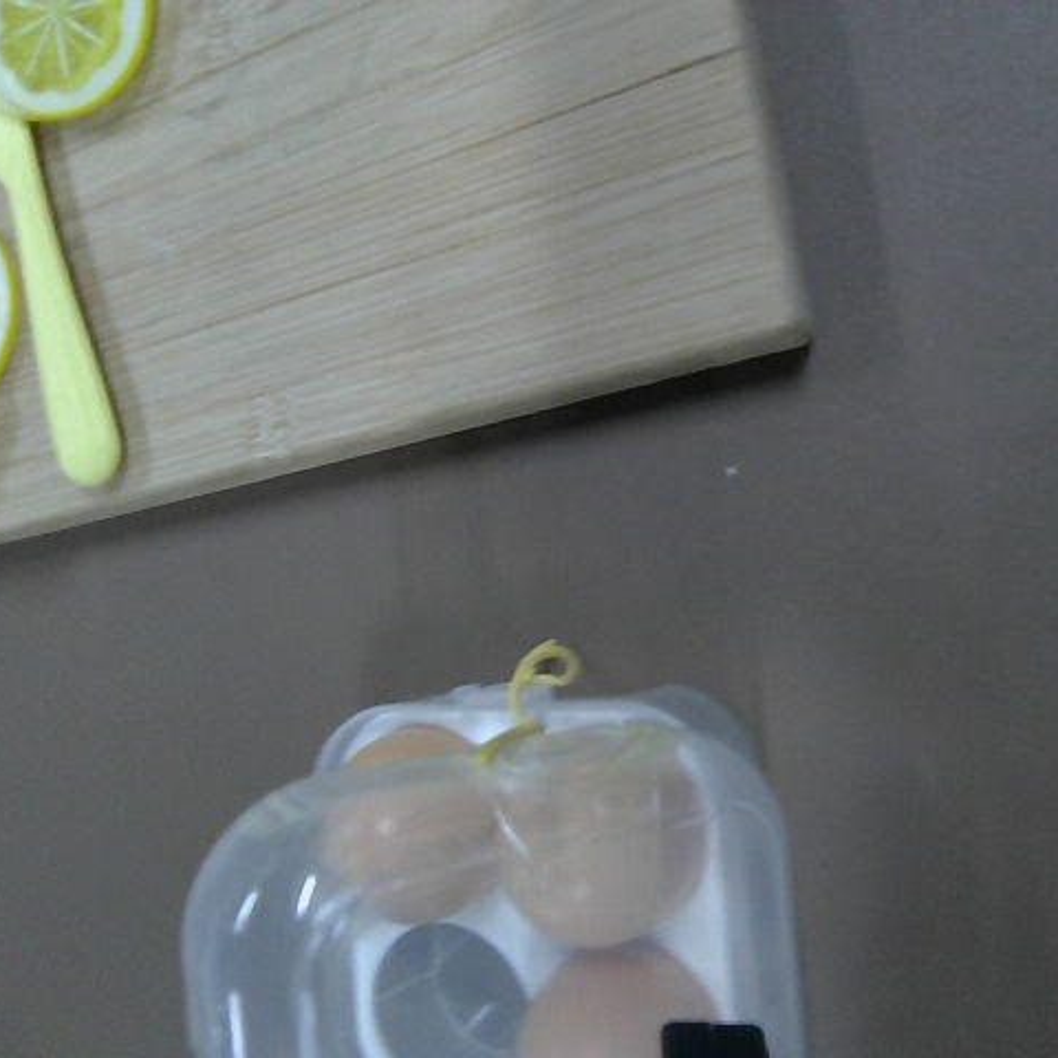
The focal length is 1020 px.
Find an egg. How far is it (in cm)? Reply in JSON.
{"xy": [609, 1003], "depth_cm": 19.9}
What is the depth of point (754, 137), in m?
0.220
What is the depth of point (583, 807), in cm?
20.4
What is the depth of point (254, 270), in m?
0.273
